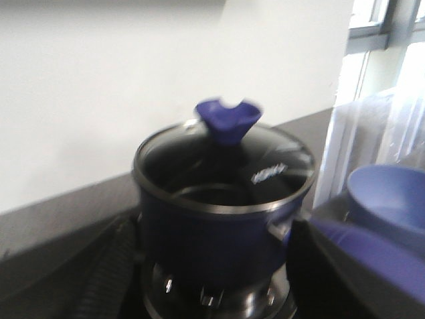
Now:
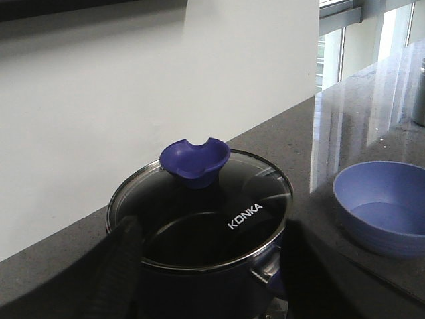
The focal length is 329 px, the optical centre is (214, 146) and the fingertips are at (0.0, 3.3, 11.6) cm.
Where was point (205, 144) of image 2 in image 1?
[237, 107]
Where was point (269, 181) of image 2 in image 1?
[291, 153]
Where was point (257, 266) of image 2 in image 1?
[273, 223]
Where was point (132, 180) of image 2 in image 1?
[159, 134]
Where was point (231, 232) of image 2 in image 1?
[253, 186]
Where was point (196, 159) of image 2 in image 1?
[229, 115]
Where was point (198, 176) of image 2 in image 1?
[231, 127]
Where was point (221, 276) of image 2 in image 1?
[237, 225]
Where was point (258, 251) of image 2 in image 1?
[277, 205]
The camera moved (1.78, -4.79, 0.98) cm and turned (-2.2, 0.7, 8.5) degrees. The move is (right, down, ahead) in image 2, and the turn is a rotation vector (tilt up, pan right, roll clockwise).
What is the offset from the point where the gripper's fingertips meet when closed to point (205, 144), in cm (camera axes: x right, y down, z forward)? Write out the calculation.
In image 1: (237, 107)
Lens distortion: small
With the camera's turn undone = (237, 107) rotated by (2.2, -0.7, -8.5) degrees = (226, 92)
Shift in y = 92 - 144 = -52 px
Pixels from centre = 92 - 146 = -54 px
Depth = (focal length × move down - pixels from centre × move ahead) / shift = (329 × (-4.79) - (-54) × 0.98) / (-52) = (-1575.91 - (-52.92)) / (-52) = -1522.99 / (-52) = 29.3 cm
Right of the camera = (x - centre x) × depth / focal length = (205 - 214) × 29.3 / 329 = -0.8 cm
Down from the camera = (y - centre y) × depth / focal length = (144 - 146) × 29.3 / 329 = -0.2 cm
Offset = (right, down, depth) - fingertips = (-0.8, -0.2, 29.3) - (0.0, 3.3, 11.6) = (-0.8, -3.5, 17.7) cm
Would the fingertips close on that exact spot? no
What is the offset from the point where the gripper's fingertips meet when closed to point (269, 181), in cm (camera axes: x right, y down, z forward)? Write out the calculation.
In image 1: (291, 153)
Lens distortion: small
With the camera's turn undone = (291, 153) rotated by (2.2, -0.7, -8.5) degrees = (286, 129)
Shift in y = 129 - 181 = -52 px
Pixels from centre = 129 - 146 = -17 px
Depth = (focal length × move down - pixels from centre × move ahead) / shift = (329 × (-4.79) - (-17) × 0.98) / (-52) = (-1575.91 - (-16.66)) / (-52) = -1559.25 / (-52) = 30.0 cm
Right of the camera = (x - centre x) × depth / focal length = (269 - 214) × 30.0 / 329 = 5.0 cm
Down from the camera = (y - centre y) × depth / focal length = (181 - 146) × 30.0 / 329 = 3.2 cm
Offset = (right, down, depth) - fingertips = (5.0, 3.2, 30.0) - (0.0, 3.3, 11.6) = (5.0, -0.1, 18.4) cm
Would the fingertips close on that exact spot? no
